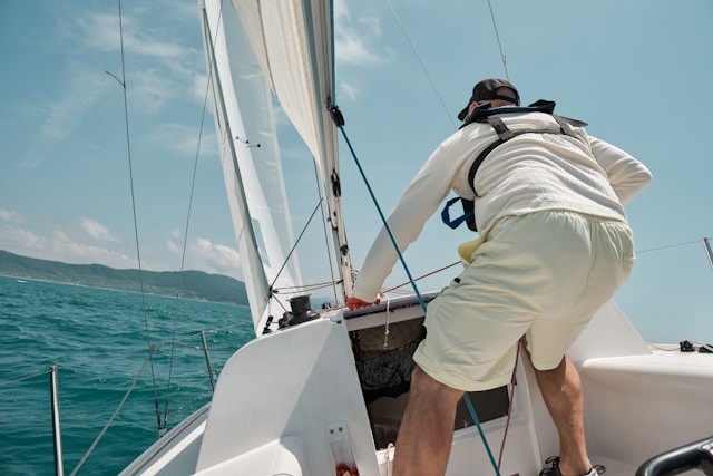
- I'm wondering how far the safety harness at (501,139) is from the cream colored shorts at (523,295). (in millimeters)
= 459
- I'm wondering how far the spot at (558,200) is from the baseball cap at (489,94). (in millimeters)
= 575
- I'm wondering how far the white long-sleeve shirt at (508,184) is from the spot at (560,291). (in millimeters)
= 311
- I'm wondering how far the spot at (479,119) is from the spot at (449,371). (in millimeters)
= 761
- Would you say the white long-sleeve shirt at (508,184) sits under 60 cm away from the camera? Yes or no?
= No.
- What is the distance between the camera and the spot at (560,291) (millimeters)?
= 1273
